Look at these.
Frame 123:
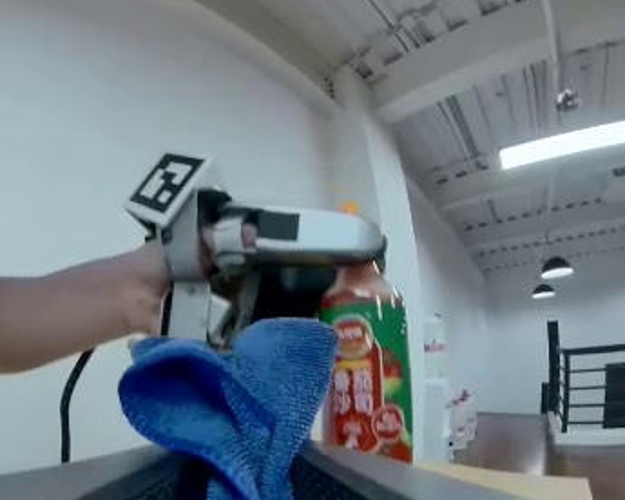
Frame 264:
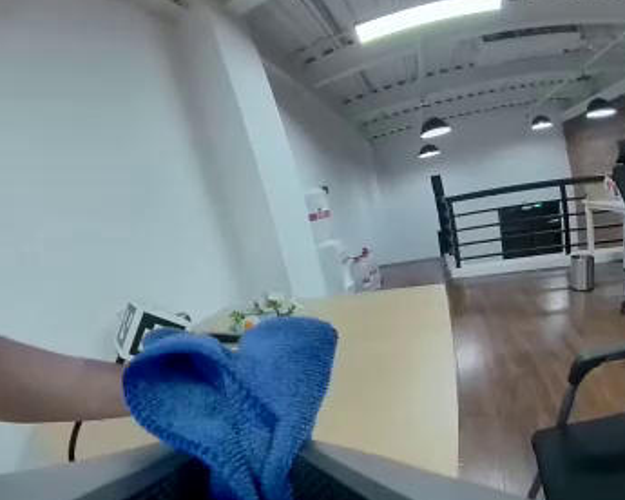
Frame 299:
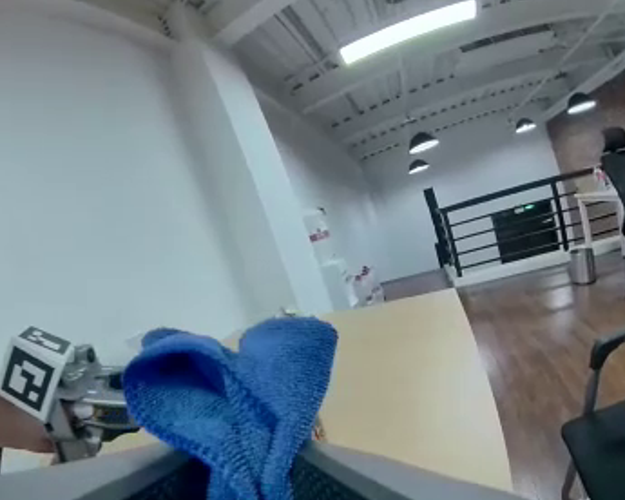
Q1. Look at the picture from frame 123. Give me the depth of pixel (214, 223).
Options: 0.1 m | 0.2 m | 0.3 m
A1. 0.2 m

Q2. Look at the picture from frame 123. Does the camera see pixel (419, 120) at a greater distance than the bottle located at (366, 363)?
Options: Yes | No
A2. Yes

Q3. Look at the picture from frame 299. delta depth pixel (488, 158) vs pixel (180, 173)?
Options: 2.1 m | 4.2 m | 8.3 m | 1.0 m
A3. 4.2 m

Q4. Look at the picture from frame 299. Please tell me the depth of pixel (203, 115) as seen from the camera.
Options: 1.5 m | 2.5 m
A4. 1.5 m

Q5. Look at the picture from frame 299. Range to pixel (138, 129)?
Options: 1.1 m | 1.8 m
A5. 1.1 m

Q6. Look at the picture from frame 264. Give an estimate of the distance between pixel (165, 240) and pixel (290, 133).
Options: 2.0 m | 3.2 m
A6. 2.0 m

